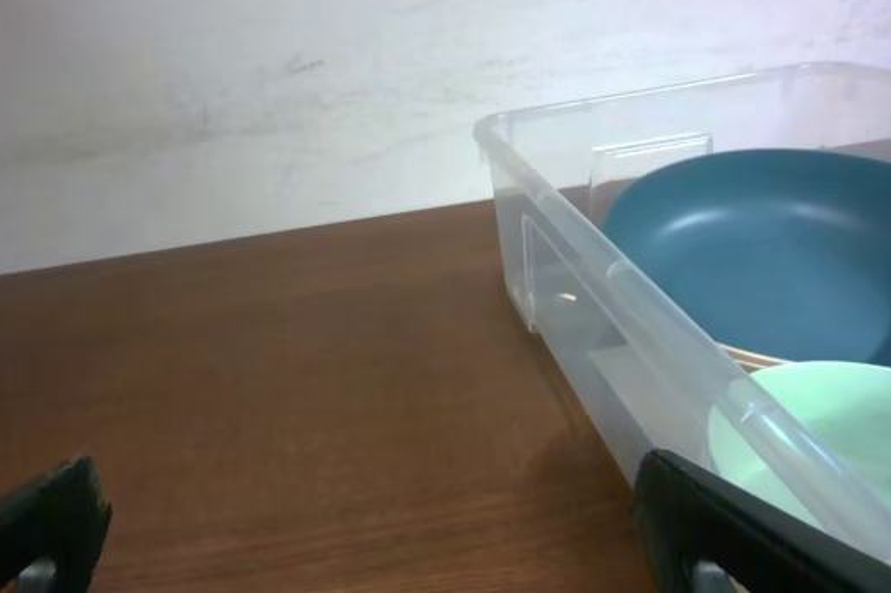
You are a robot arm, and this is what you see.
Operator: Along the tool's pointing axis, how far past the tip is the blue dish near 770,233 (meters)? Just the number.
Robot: 0.292
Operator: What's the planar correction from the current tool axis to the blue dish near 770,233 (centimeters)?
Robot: 27.6 to the right, 6.3 down
